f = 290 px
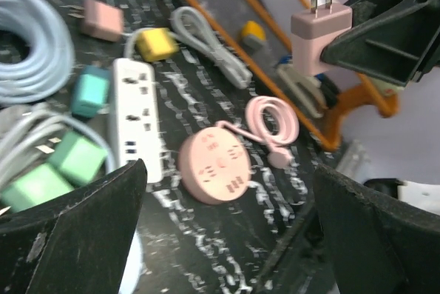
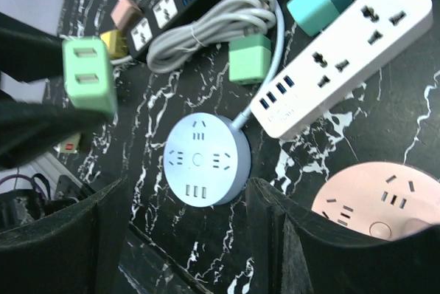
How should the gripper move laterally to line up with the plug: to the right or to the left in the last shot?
left
